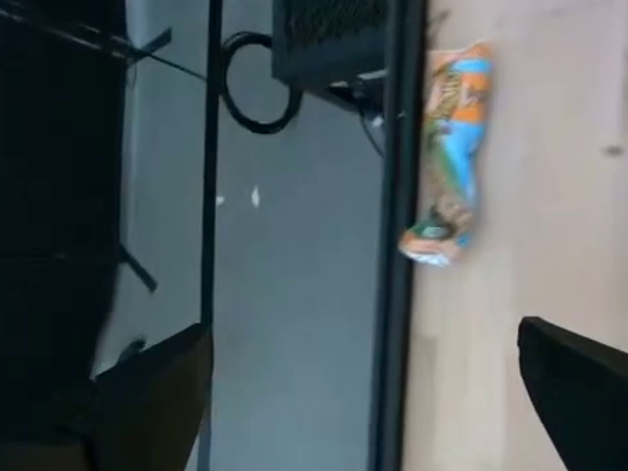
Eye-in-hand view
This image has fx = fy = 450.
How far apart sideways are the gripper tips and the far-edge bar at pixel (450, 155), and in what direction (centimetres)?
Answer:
Right by 6.5 centimetres
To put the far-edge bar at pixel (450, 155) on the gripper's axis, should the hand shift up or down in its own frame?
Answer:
Up
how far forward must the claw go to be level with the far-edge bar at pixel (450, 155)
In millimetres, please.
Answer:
Roughly 172 millimetres
